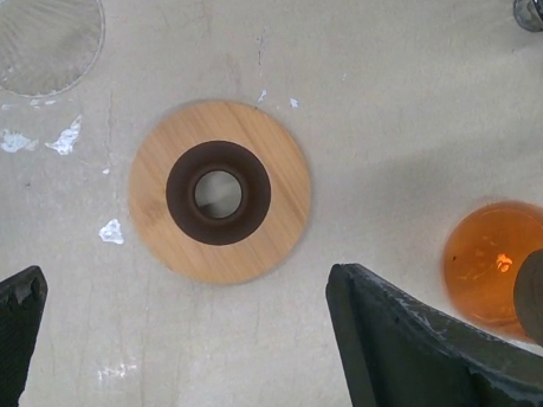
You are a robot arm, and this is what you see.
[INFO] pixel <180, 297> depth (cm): 35
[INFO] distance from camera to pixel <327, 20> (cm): 34
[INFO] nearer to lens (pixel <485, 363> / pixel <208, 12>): pixel <485, 363>
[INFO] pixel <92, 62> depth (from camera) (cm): 33
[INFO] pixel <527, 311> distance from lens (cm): 27
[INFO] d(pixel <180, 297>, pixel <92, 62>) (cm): 17
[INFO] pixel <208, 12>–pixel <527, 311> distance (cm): 26
